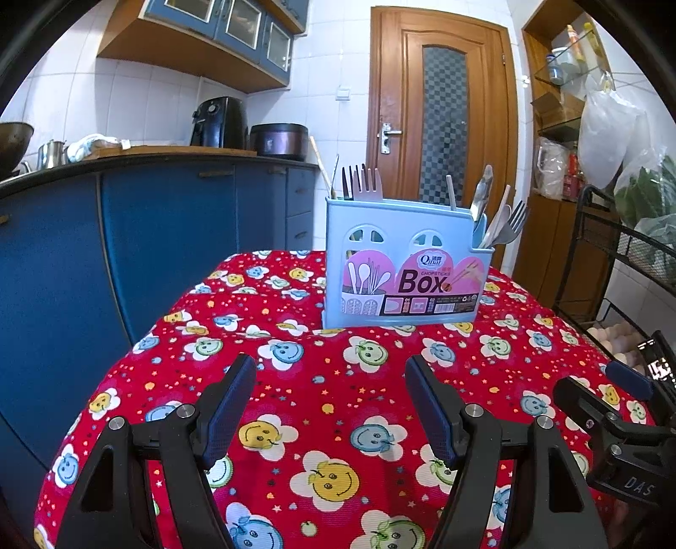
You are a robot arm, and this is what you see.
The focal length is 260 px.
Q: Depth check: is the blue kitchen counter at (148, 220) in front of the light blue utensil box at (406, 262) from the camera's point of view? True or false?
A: False.
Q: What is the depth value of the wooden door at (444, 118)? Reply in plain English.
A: I'd estimate 110.1 cm.
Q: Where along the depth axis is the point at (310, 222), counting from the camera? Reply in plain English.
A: Its depth is about 148.0 cm.
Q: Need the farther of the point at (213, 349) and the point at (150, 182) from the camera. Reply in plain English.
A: It's the point at (150, 182).
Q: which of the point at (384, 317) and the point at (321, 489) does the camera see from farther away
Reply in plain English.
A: The point at (384, 317), it's more distant.
